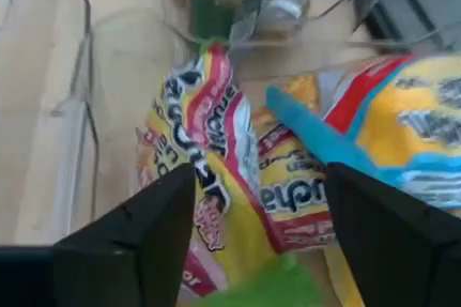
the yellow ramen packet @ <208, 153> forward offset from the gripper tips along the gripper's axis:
2.5 cm
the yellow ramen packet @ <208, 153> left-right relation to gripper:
left
